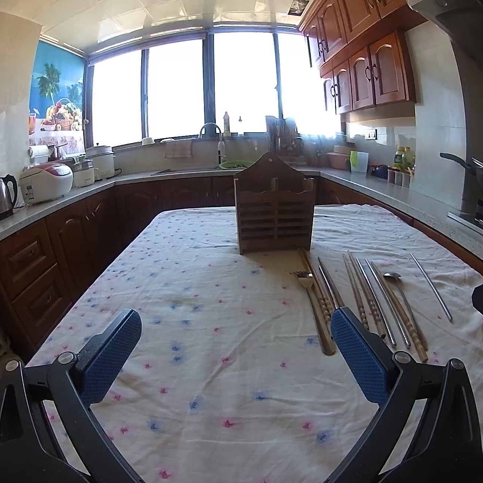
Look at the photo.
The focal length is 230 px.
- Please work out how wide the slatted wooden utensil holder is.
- The breadth of the slatted wooden utensil holder is about 0.146 metres.
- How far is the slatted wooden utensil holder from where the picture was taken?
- The z-distance from the camera to the slatted wooden utensil holder is 0.399 metres.
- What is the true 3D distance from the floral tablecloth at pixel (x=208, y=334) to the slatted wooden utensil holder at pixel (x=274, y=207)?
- The slatted wooden utensil holder lies at a distance from the floral tablecloth of about 0.250 metres.
